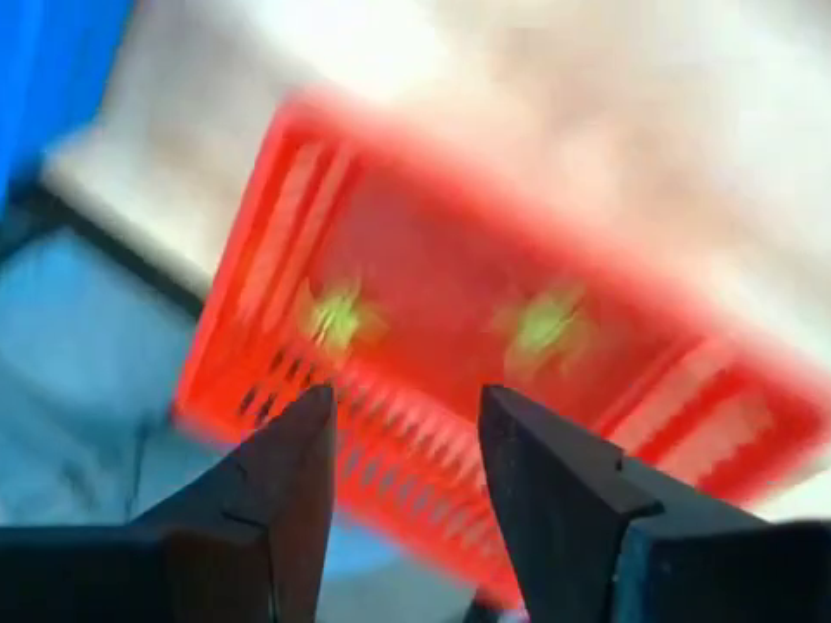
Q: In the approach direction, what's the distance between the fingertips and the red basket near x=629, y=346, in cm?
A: 8.1 centimeters
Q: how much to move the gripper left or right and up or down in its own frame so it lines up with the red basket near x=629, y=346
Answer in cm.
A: Right: 8.2 centimeters, down: 2.4 centimeters
